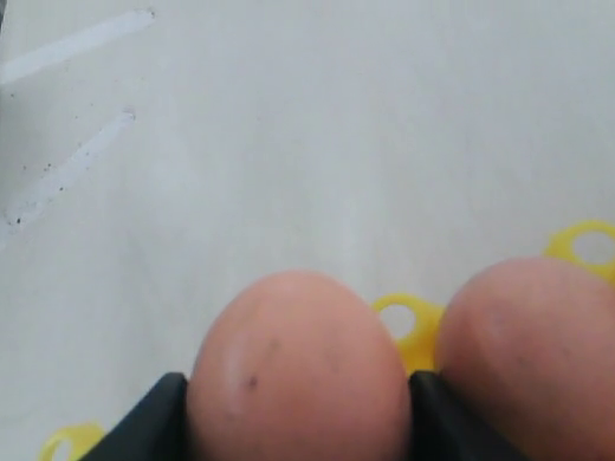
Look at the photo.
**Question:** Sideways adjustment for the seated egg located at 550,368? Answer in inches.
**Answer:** right: 1.8

